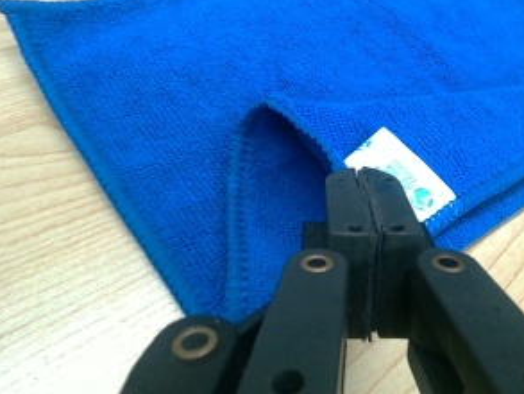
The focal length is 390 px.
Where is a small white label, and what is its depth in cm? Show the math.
Location: (383, 154)
Edges: (363, 144), (438, 211)
Apparent size = √((438 - 363)² + (211 - 144)²) = 101 px
Physical size ≈ 3.3 cm
Distance = focal length · physical size / apparent size = 390 · 3.3 / 101 = 12.7 cm
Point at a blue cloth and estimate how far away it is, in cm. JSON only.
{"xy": [222, 77], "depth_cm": 16.0}
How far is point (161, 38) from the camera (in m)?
0.160
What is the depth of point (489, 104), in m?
0.167
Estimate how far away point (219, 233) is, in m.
0.110
